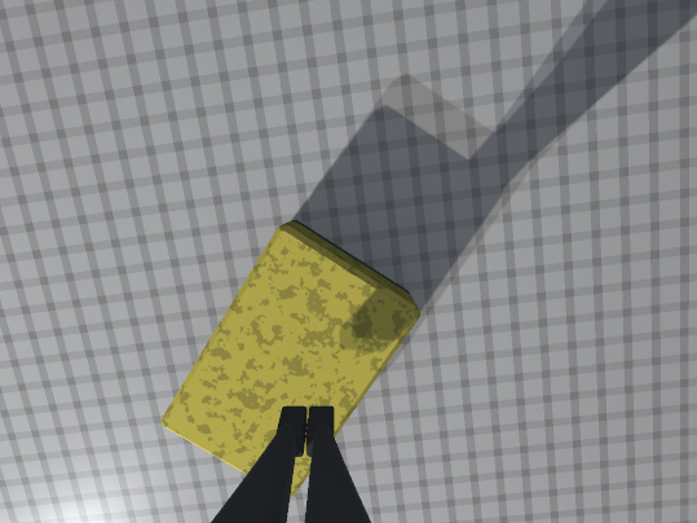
From the viewpoint of this photo, pixel (x=327, y=188) is 6.4 inches away.
The depth of the sponge at (x=291, y=347) is 5.7 inches.
A string stretched from pixel (x=582, y=484) to the sponge at (x=291, y=347) would measure 5.9 inches.
The Euclidean distance from pixel (x=186, y=354) to pixel (x=511, y=386) measures 5.6 inches.
The distance from the camera to pixel (x=576, y=289) is 6.6 inches.
The camera's distance to pixel (x=254, y=0) comes out to 5.9 inches.
